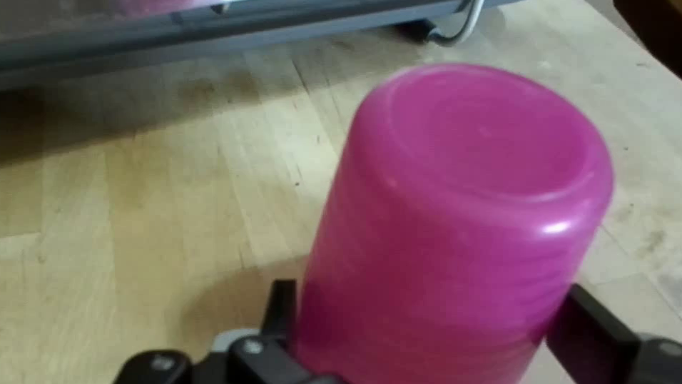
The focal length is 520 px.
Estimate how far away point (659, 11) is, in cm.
58.9
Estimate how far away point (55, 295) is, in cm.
17.4
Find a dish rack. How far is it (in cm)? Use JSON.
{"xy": [6, 15], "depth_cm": 15.6}
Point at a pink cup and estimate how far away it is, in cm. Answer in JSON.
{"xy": [448, 250], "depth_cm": 10.5}
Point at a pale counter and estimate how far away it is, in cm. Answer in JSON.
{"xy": [77, 272], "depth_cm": 18.0}
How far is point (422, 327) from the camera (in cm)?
11.7
